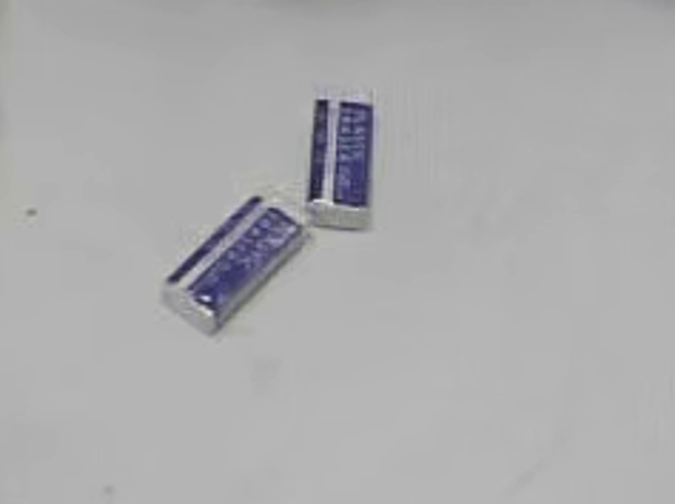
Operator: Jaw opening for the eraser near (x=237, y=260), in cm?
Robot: 2.3 centimetres
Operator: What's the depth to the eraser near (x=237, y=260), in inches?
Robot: 16.6 inches
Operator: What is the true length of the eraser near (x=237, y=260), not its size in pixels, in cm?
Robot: 4.8 centimetres
